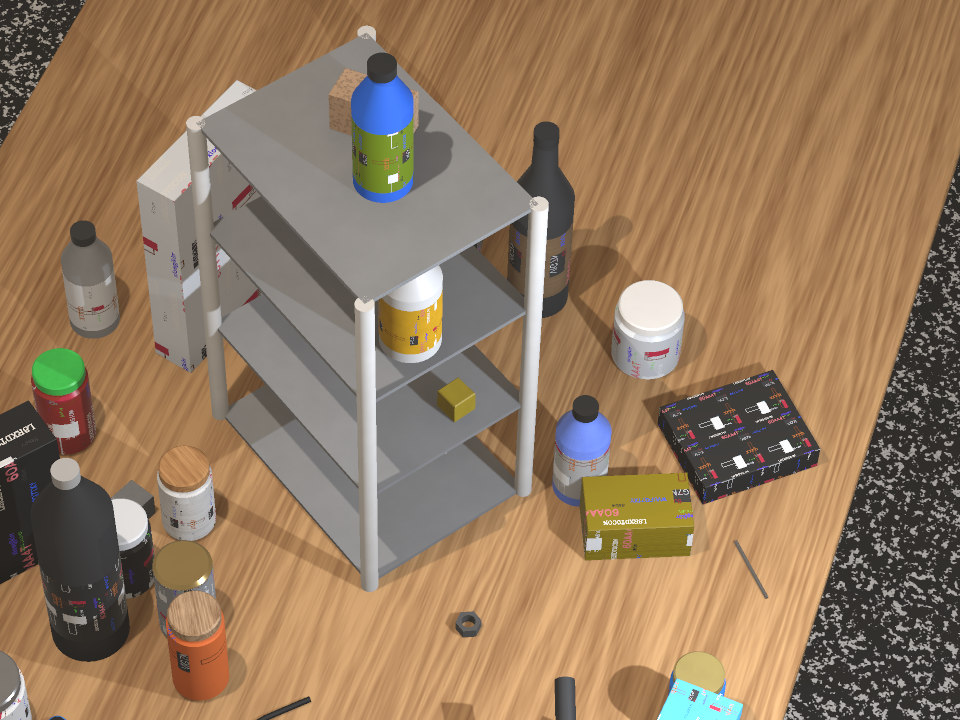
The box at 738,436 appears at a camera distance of 3.40 m.
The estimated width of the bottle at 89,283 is 0.06 m.
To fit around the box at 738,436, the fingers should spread 0.16 m.
